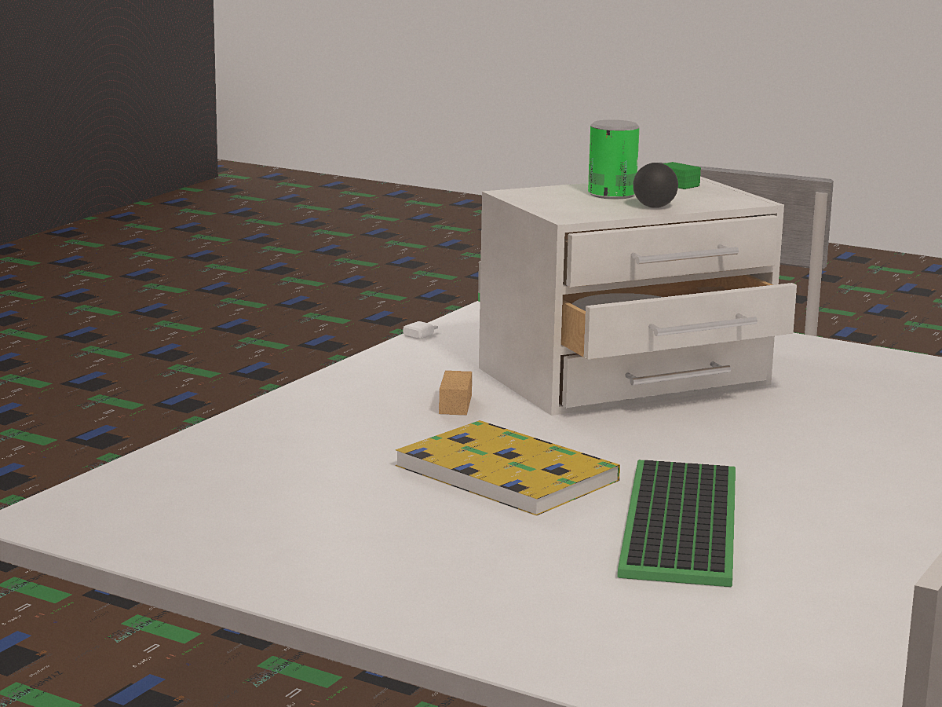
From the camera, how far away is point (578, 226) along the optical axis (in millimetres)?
2430

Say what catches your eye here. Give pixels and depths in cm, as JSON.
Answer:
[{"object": "plug", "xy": [418, 330], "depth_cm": 285.1}, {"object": "ball", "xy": [655, 184], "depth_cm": 249.8}]

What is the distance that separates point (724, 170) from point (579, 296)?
1419 mm

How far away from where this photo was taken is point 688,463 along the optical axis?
226.8 centimetres

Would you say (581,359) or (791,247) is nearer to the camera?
(581,359)

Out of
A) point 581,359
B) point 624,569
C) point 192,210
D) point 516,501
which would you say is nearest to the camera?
point 624,569

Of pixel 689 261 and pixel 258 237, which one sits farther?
pixel 258 237

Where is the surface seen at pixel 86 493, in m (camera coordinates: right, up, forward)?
(-0.488, -0.178, 2.175)

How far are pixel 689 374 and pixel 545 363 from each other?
0.709ft

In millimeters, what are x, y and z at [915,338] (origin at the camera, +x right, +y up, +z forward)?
(1482, 48, 5703)

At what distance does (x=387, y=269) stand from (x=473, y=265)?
1.108 ft

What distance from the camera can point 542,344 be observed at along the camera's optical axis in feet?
8.200

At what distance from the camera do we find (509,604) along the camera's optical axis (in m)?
1.887

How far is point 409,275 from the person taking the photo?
20.974 feet

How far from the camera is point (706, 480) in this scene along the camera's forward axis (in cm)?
221.2

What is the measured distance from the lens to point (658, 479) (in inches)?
87.07

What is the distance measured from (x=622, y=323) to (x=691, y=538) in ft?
1.558

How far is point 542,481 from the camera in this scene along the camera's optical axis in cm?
217.9
